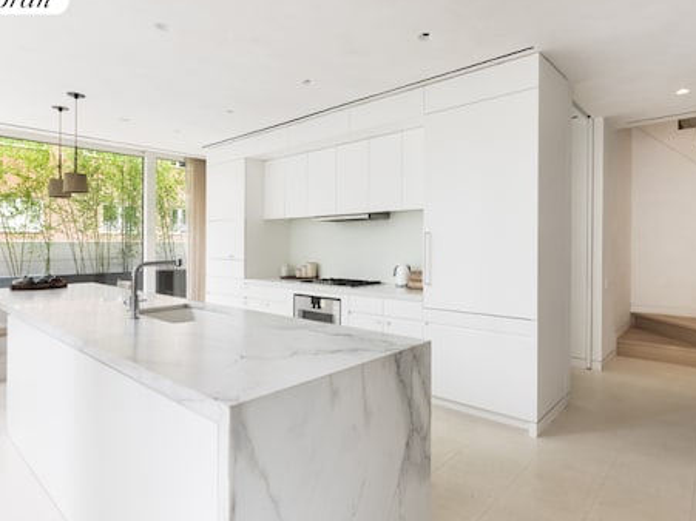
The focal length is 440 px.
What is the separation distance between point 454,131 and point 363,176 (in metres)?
1.31

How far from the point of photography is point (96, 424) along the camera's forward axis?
1866 millimetres

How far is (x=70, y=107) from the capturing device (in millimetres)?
4511

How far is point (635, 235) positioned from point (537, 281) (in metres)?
3.68

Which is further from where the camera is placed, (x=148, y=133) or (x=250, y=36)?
(x=148, y=133)

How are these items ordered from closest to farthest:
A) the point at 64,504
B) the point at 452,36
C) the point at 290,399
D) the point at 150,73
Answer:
the point at 290,399 < the point at 64,504 < the point at 452,36 < the point at 150,73

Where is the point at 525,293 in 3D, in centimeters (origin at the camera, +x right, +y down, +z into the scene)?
(122, 23, 287)

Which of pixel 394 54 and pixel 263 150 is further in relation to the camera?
pixel 263 150

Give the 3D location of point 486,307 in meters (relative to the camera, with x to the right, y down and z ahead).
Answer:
(1.02, 0.34, 3.08)

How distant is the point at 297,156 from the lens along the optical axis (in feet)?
17.2

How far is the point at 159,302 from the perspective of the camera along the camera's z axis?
9.29 ft

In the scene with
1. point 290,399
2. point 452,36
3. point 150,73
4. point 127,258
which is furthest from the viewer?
point 127,258

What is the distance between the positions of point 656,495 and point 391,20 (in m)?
2.97

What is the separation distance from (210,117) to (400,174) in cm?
218

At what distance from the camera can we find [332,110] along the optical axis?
170 inches

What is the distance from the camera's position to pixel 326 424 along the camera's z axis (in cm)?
140

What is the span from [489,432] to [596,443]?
26.7 inches

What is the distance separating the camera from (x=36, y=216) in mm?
5572

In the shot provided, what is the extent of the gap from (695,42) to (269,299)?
4491 millimetres

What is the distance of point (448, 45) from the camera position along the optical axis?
2.79 meters

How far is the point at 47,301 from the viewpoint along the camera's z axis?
298 cm

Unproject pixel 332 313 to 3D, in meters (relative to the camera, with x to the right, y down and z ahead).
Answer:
(-0.13, 0.52, 4.35)
